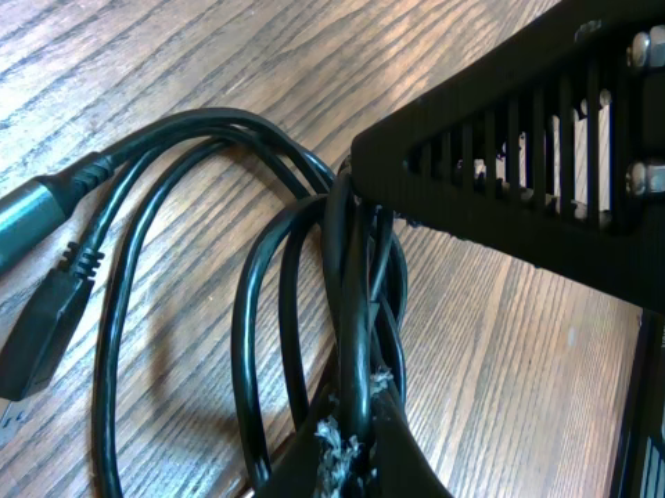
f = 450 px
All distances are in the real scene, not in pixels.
Query: Any idea how far pixel (81,87) is from pixel (184,332)? Tell me briefly.
Result: Pixel (81,87) and pixel (184,332) sit about 7.5 cm from each other.
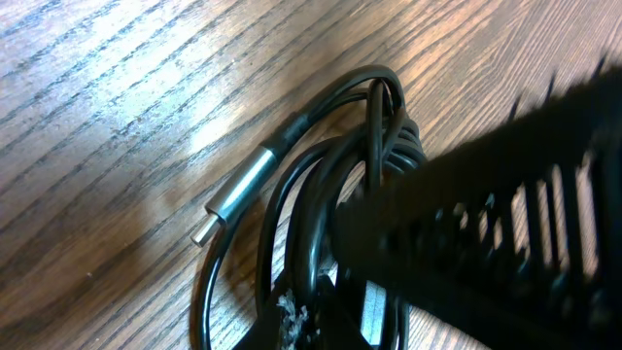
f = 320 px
Query: Any idea how far pixel (399,30) is from pixel (438,122)? Tell me briefly.
Result: Pixel (399,30) and pixel (438,122) sit about 5.4 cm from each other.
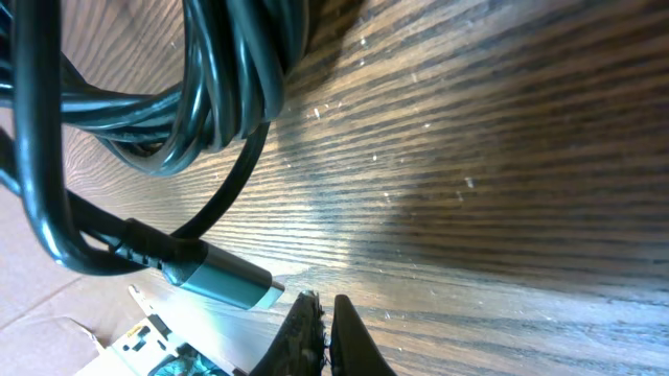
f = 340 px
Query: Any idea how far pixel (270,231) is from pixel (390,182)? Tell me briefly.
Result: Pixel (270,231) and pixel (390,182) sit about 7.2 cm from each other.
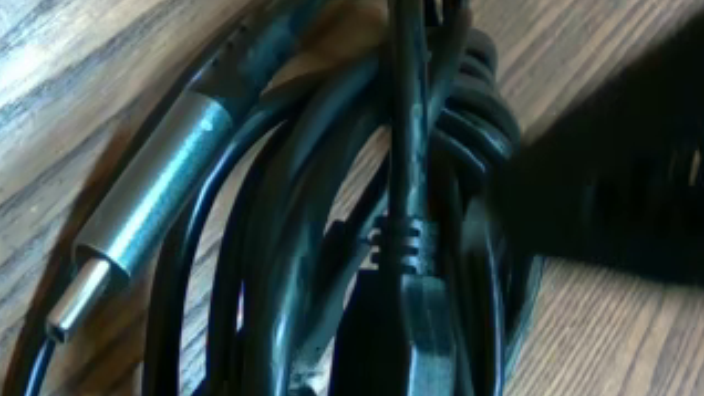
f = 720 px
Query: Any idea how far pixel (160,138) is from pixel (107,189)? Tell me briefly.
Result: Pixel (160,138) and pixel (107,189) sit about 1.3 cm from each other.
